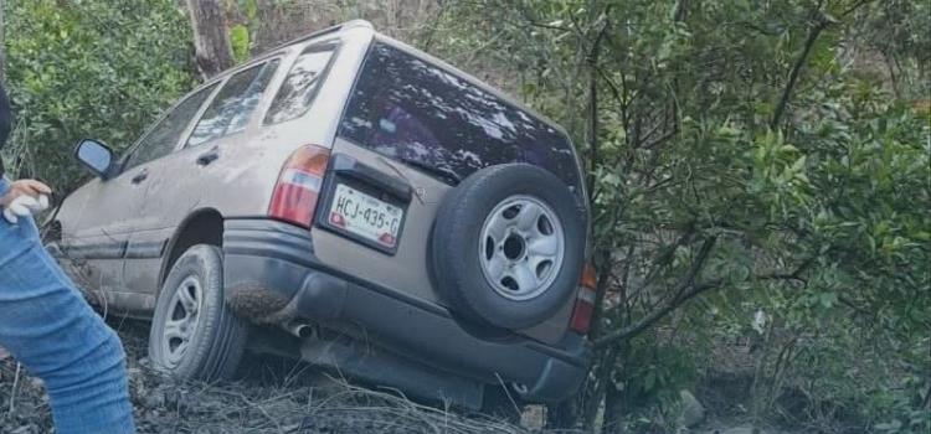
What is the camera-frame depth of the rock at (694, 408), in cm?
790.6
